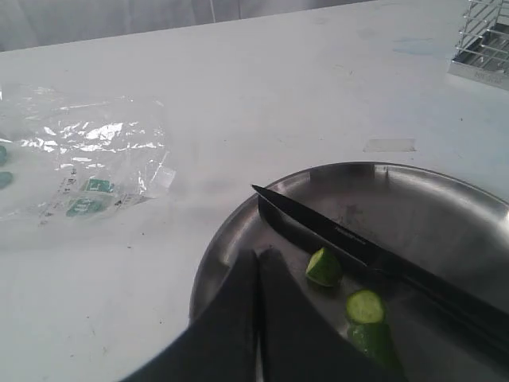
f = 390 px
If the arm must stay on the far side of the knife seen at <487, 321> from the green vegetable seen at <324, 270>, which side of the knife seen at <487, 321> should it be on, right or left? -> Right.
A lid slides in horizontally and hides the green vegetable seen at <324, 270> only after hiding the knife seen at <487, 321>. From which side of the image does it enter: right or left? -> Right.
If this photo were flipped top-to-bottom, on which side would the steel plate seen at <437, 220> appear, left or right? -> Right.
